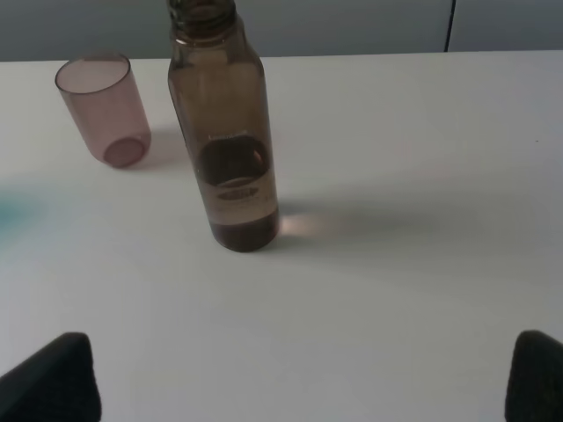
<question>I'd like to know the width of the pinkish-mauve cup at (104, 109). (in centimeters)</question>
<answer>7 centimeters</answer>
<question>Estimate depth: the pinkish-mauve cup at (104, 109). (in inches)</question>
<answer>21 inches</answer>
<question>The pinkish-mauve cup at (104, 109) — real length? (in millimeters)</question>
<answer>117 millimeters</answer>
